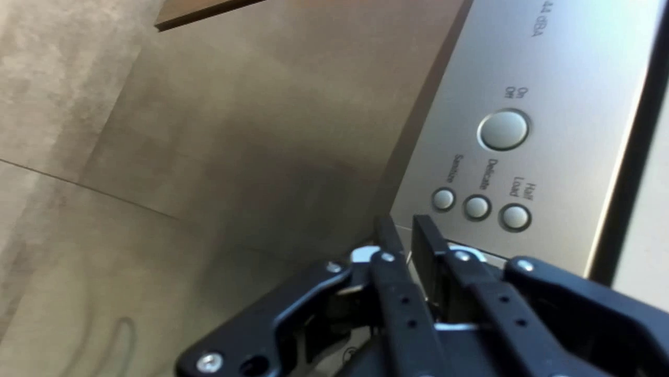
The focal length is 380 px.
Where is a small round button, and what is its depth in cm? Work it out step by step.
Pixel: (503, 130)
Endpoints: (479, 130), (527, 130)
Span in pixels = 527 - 479 = 48 px
Real span ~ 2.2 cm
Distance from the camera = focal length * real span / span in pixels = 380 * 2.2 / 48 = 17.4 cm
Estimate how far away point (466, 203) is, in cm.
18.9
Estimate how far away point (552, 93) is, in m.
0.182
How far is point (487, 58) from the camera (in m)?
0.210
